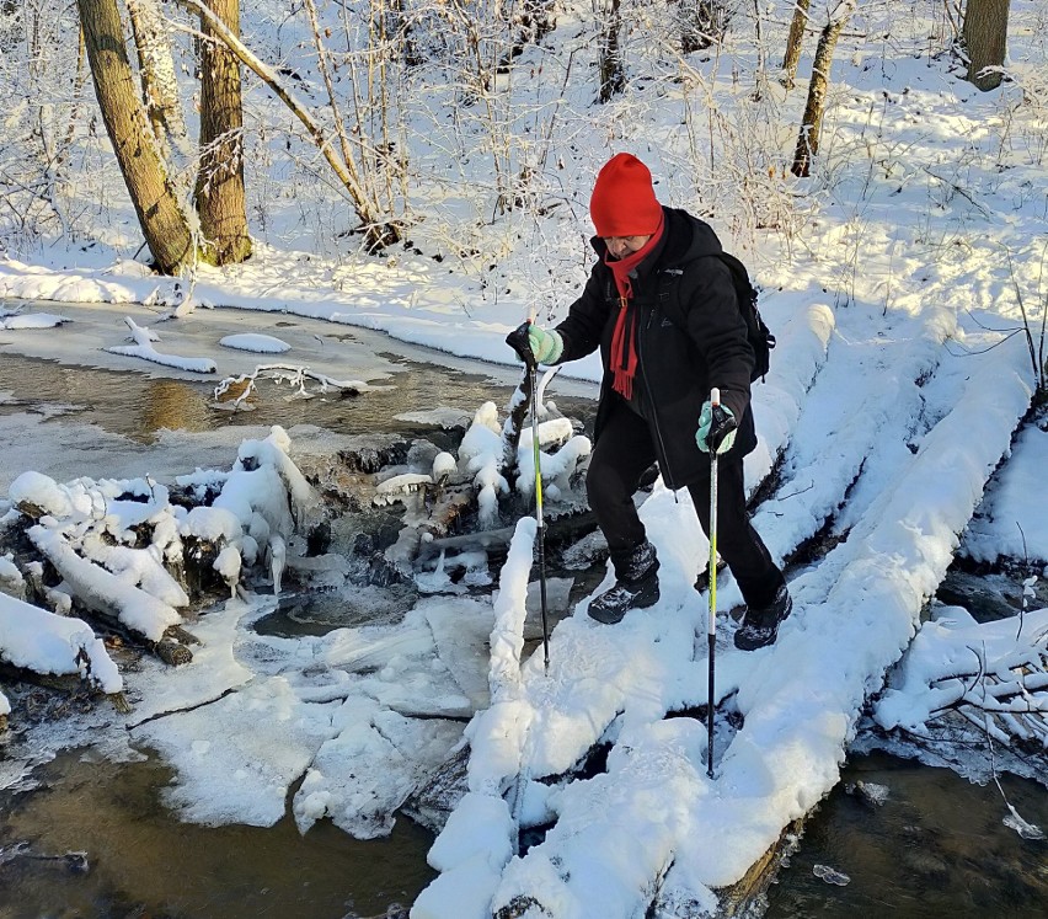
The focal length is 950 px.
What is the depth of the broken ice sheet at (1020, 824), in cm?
367.8
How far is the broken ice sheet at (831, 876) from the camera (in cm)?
342.6
